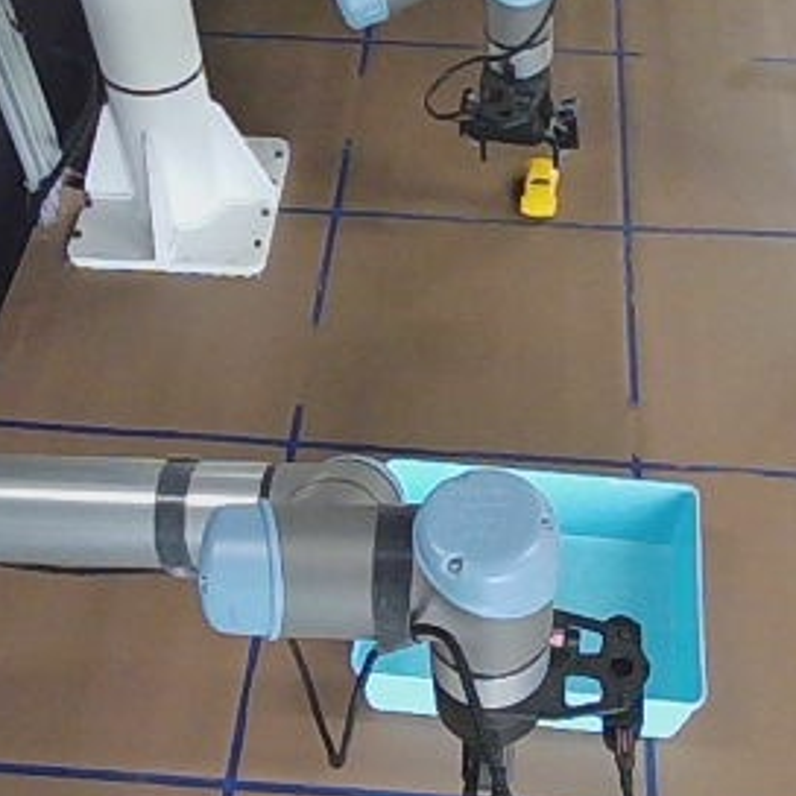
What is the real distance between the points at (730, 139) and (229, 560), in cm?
126.3
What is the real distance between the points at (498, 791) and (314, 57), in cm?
133.9
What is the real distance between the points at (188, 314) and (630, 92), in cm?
76.6
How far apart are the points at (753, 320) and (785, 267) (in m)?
0.111
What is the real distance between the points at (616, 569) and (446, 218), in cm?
58.3
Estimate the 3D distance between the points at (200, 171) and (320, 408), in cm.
37.2
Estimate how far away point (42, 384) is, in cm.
130.3
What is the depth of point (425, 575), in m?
0.565
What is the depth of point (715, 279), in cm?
141.1
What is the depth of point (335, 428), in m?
1.267
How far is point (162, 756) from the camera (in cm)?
103.8
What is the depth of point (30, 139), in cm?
138.6
